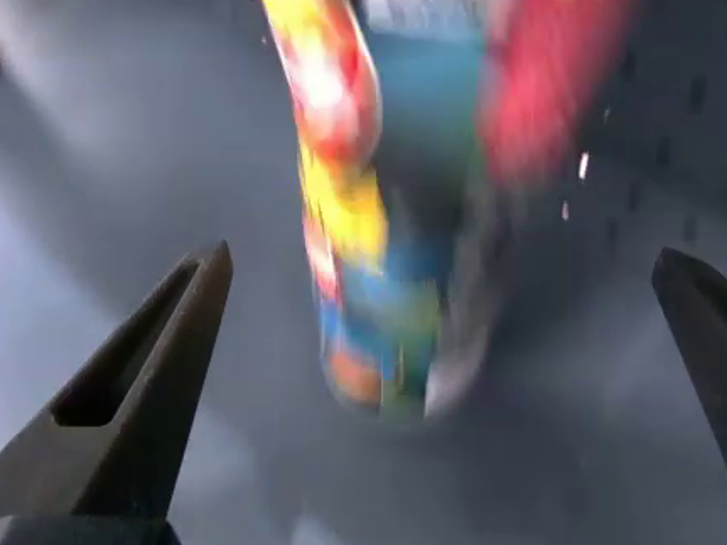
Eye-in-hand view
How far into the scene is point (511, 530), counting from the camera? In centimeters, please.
20.5

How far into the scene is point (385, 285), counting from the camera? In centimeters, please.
15.8

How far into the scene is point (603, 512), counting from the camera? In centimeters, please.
20.8

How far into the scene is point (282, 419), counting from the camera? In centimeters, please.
22.9

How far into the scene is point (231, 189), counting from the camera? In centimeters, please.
30.3

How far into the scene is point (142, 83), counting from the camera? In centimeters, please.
35.7

